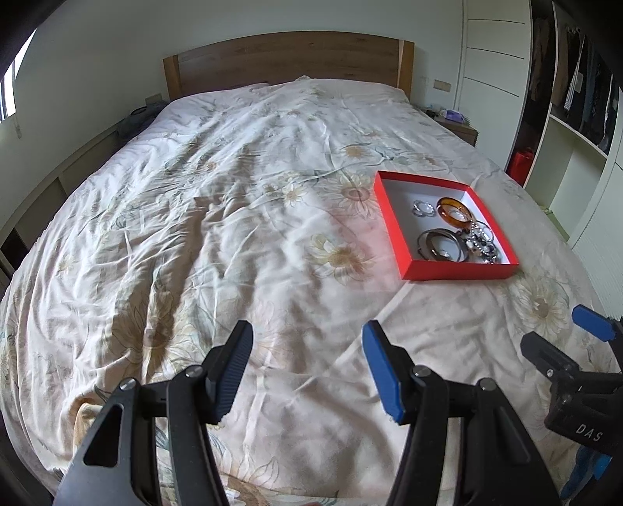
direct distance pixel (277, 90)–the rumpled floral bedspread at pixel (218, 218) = 44 in
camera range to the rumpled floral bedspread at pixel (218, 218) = 15 in
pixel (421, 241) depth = 13 in
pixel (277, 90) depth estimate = 42 in
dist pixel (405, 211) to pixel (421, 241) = 3 in
